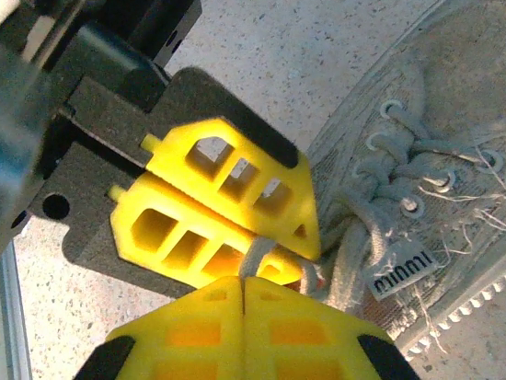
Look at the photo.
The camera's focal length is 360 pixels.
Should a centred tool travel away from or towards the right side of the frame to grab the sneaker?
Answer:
Towards.
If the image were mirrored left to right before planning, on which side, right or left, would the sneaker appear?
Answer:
Left.
